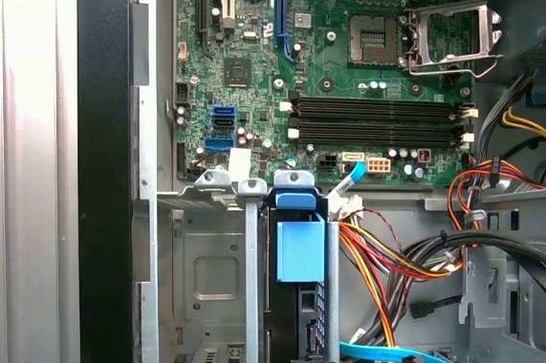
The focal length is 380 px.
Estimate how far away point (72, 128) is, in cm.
30.4
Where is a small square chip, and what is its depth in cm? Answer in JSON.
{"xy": [237, 68], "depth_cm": 29.7}
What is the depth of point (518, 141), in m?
0.332
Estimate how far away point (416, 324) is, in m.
0.331
